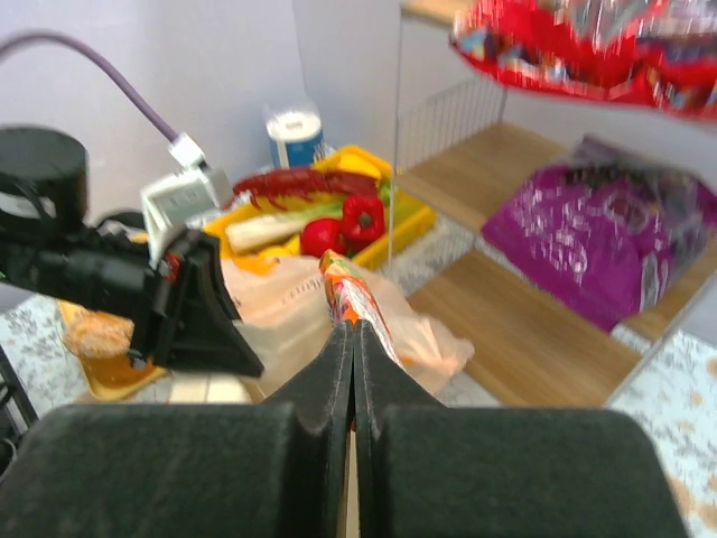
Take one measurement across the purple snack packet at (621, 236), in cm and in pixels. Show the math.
Real size ≈ 12.6 cm
Endpoints: (545, 167), (672, 283)
Apparent size = √((672 − 545)² + (283 − 167)²) = 172 px
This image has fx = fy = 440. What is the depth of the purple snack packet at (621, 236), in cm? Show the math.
Depth = focal length × real size / apparent size = 440 × 12.6 / 172 = 32.2 cm
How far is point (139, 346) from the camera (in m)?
0.319
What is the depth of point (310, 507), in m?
0.052
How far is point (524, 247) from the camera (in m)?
0.343
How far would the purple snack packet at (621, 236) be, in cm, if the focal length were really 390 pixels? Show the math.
Depth = focal length × real size / apparent size = 390 × 12.6 / 172 = 28.6 cm
